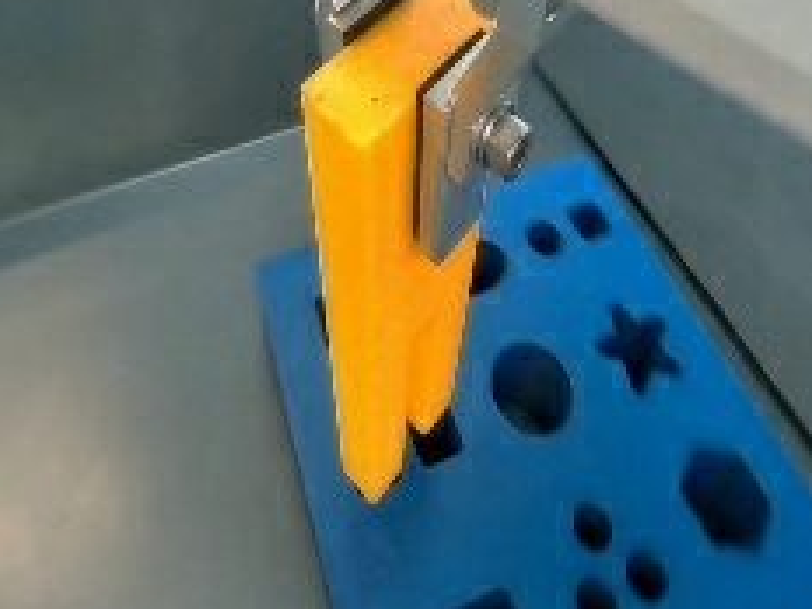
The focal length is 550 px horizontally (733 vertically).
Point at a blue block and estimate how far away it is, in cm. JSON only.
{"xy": [614, 519], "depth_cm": 25.3}
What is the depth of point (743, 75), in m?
0.07
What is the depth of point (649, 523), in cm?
25.2
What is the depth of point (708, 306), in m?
0.37
